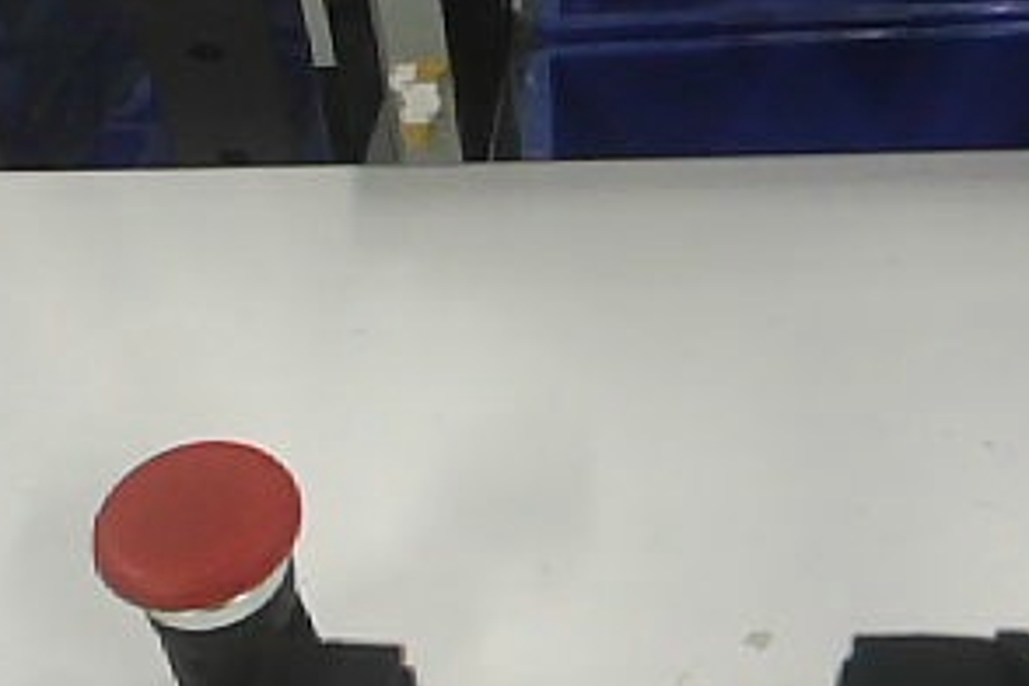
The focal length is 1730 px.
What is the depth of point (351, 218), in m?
0.47
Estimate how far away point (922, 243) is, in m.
0.45
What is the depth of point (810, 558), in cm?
37.7
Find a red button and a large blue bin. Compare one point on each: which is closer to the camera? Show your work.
Red button: pixel (201, 523), depth ~ 33.1 cm
Large blue bin: pixel (722, 96), depth ~ 105.1 cm
Comparison: 33.1 < 105.1
Closer: red button
